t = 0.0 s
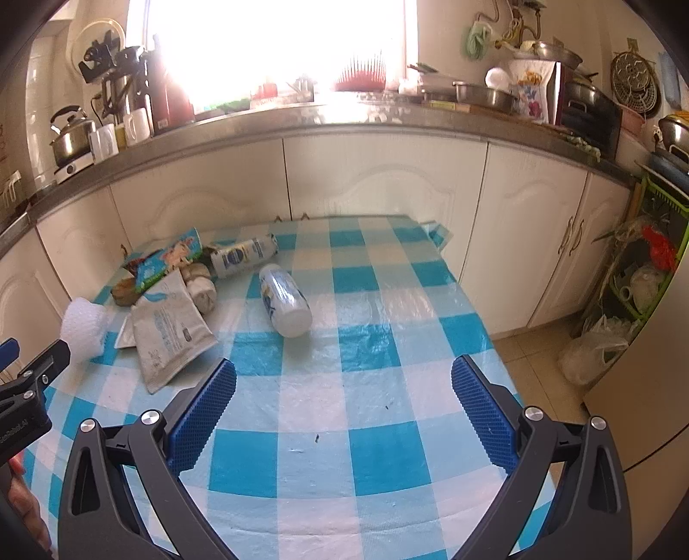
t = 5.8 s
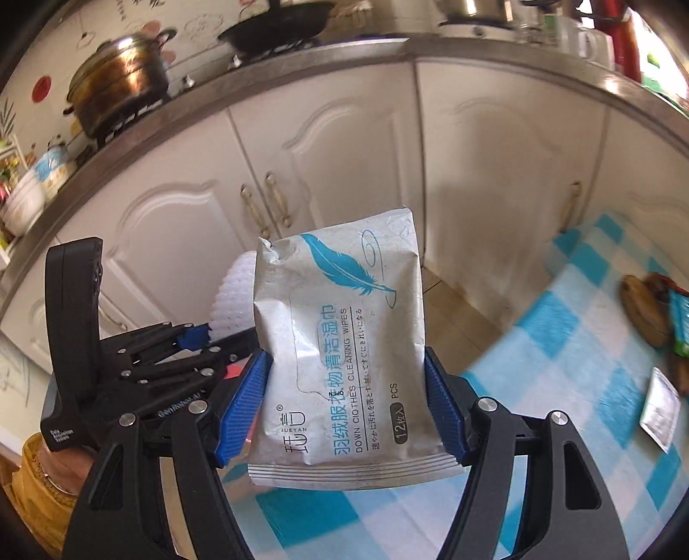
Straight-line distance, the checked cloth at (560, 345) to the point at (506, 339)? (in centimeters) 5.1 cm
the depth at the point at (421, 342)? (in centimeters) 10.4 cm
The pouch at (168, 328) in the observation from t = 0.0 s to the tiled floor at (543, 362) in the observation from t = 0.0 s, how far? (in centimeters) 117.8 cm
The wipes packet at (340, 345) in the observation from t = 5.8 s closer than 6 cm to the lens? nope
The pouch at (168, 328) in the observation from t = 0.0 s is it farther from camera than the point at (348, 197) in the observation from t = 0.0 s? nope
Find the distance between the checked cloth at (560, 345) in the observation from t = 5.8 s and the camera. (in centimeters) 15.4 cm
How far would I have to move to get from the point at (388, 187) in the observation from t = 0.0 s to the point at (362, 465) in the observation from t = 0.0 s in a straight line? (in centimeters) 45.7 cm
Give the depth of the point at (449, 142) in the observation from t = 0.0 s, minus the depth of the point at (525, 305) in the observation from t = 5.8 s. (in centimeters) -12.7 cm
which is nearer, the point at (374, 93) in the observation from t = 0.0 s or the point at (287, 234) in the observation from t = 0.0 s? the point at (287, 234) in the observation from t = 0.0 s
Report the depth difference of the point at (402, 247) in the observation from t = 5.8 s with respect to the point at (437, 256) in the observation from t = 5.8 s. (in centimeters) -70.0 cm
